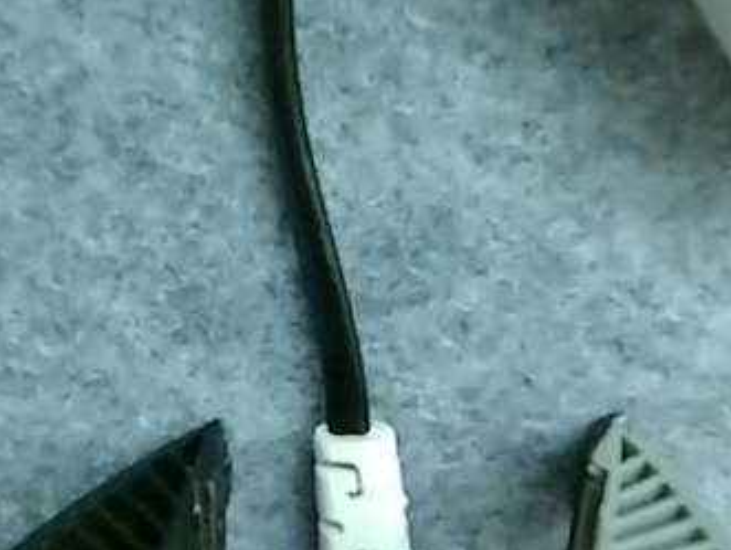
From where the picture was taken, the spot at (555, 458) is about 0.088 m away.
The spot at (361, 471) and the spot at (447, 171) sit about 0.027 m from each other.
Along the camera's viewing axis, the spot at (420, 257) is 0.078 m out.
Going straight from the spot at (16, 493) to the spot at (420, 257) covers 0.041 m.
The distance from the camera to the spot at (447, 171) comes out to 0.074 m.
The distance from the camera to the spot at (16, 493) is 0.085 m.
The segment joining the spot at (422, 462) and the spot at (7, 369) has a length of 0.036 m.
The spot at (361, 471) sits 0.085 m from the camera.
